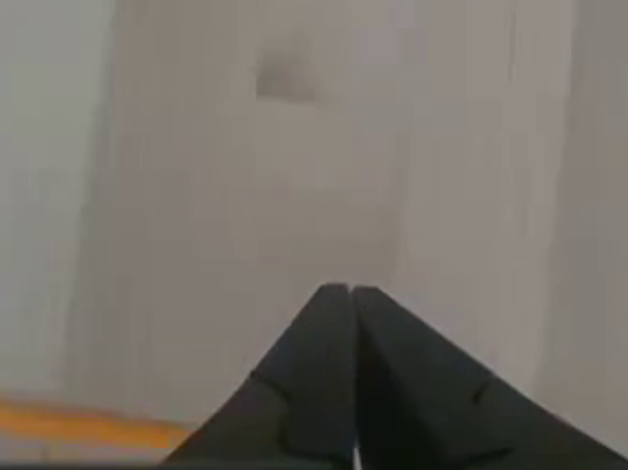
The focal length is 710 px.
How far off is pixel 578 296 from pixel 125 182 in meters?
0.141

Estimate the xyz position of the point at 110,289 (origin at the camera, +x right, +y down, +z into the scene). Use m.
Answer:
(-0.061, 0.016, 0.213)

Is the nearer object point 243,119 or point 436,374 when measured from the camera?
point 436,374

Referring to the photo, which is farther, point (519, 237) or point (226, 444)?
point (519, 237)

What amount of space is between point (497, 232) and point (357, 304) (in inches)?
5.14

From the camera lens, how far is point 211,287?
21.4 centimetres

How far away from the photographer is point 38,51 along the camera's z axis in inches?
8.35

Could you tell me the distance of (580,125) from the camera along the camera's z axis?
0.218m

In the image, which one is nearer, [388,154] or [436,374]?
[436,374]

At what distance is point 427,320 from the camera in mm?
216

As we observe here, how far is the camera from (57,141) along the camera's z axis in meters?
0.212

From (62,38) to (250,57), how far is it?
5.8 cm

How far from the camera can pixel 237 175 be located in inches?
8.44

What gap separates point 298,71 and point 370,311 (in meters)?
0.136

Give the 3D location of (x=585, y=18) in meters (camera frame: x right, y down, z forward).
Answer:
(0.083, -0.067, 0.218)

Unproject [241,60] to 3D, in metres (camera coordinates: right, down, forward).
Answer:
(-0.022, -0.053, 0.215)

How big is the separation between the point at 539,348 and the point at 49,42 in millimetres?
175

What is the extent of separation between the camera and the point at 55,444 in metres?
0.211

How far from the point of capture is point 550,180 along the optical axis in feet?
0.714

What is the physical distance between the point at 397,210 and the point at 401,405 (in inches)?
5.66

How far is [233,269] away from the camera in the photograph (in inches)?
8.43
